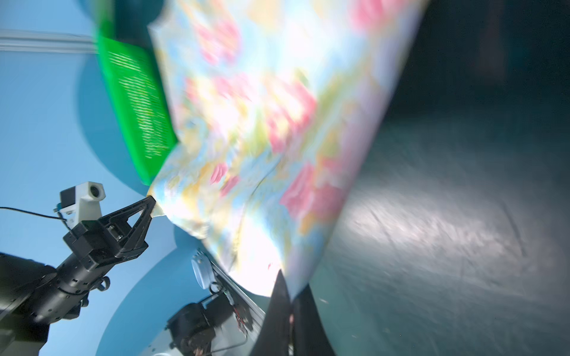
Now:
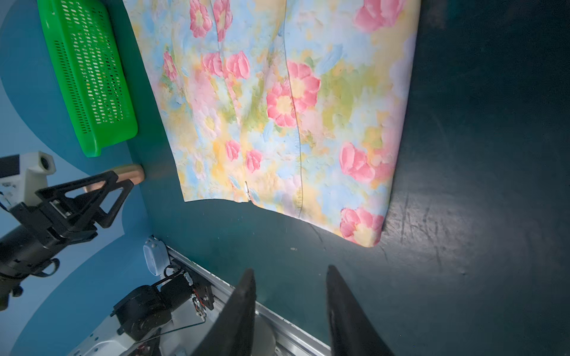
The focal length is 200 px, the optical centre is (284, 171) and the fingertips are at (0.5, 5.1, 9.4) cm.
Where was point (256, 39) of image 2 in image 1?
[259, 62]
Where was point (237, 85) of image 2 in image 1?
[243, 108]
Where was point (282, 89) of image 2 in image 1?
[281, 111]
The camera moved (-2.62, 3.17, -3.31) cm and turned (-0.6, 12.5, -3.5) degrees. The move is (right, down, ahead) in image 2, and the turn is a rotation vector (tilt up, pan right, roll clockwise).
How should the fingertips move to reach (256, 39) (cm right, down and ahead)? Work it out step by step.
In image 1: (259, 62)
Lens distortion: small
Corrected for the turn = (259, 62) rotated by (0.6, -12.5, 3.5) degrees = (220, 51)
Disparity in x = 220 - 256 = -36 px
Pixels from centre = 220 - 284 = -64 px
Depth = (focal length × move right - pixels from centre × move ahead) / disparity = (200 × (-2.62) - (-64) × (-3.31)) / (-36) = (-524 - 211.84) / (-36) = -735.84 / (-36) = 20.4 cm
Right of the camera ≈ -2.9 cm
Down from the camera ≈ -12.6 cm
From the fingertips = (right, down, depth) - fingertips = (-2.9, -12.6, 20.4) - (0.5, 5.1, 9.4) = (-3.4, -17.7, 11.0) cm
Between the fingers? no
